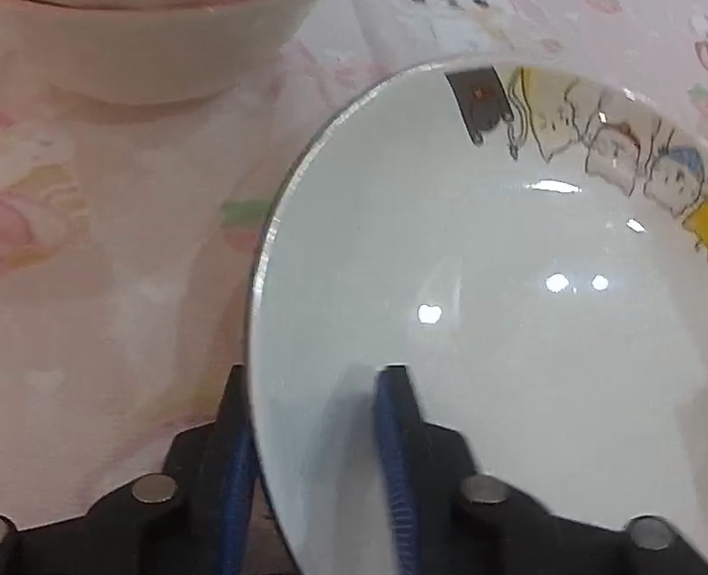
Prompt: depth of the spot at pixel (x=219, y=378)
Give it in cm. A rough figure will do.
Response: 13 cm.

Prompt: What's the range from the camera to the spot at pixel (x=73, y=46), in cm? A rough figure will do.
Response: 10 cm.

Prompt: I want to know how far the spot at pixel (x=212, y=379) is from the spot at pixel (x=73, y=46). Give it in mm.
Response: 85 mm.

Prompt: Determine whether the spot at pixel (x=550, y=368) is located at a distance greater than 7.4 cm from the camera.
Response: Yes.

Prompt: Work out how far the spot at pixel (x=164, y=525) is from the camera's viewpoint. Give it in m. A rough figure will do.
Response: 0.07 m.

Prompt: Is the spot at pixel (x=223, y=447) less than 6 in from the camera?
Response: Yes.

